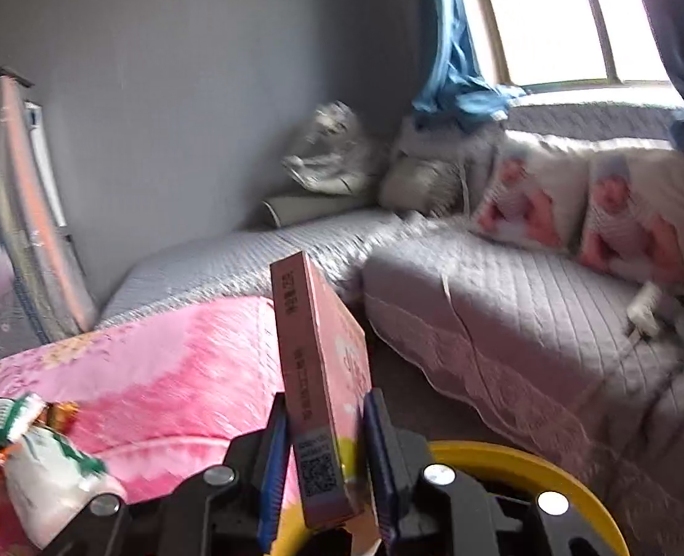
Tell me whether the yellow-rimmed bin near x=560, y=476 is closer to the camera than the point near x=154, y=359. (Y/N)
Y.
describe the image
A black two-fingered gripper holds a slim pink box over a yellow-rimmed container, with a pink cloth-covered surface on the left and a grey quilted sofa with photo cushions behind.
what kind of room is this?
living room with a grey sofa
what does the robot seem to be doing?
dropping a box into a bin
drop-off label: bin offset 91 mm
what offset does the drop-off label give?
91 mm
